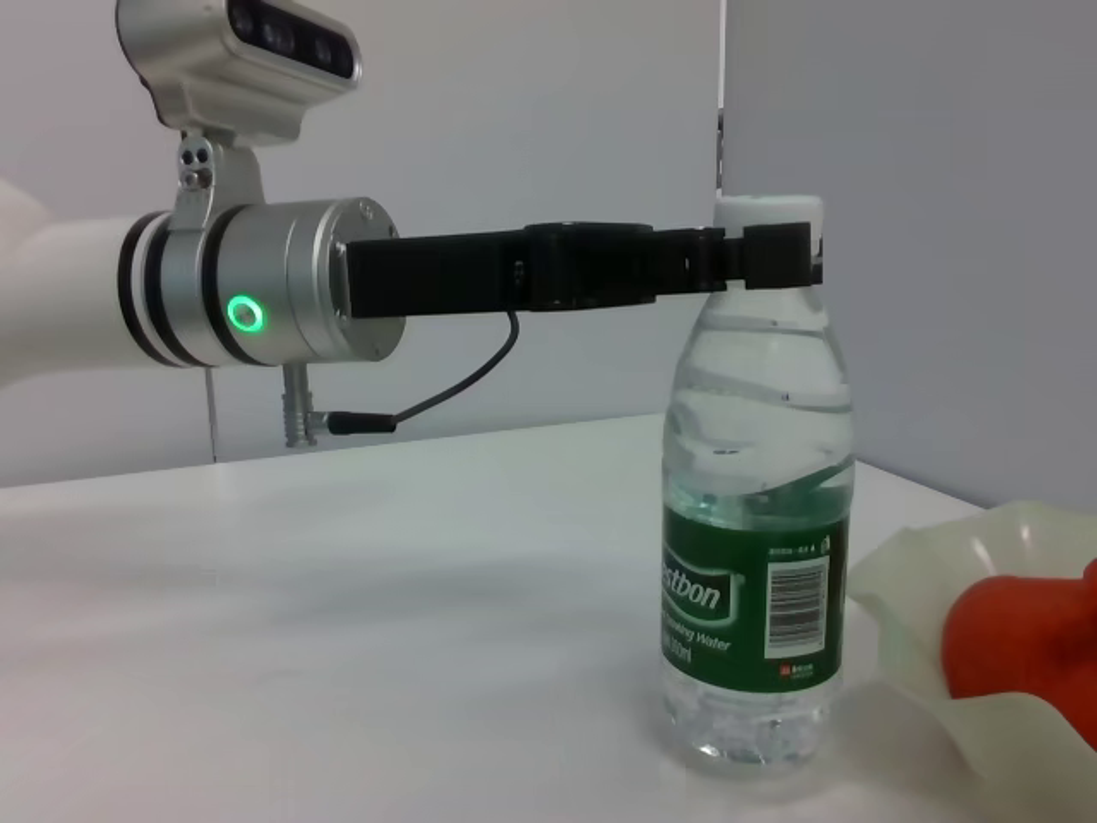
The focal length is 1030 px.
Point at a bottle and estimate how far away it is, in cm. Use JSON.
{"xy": [760, 427], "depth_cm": 30.1}
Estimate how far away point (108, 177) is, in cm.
68.3
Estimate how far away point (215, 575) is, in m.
0.514
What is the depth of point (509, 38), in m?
0.749
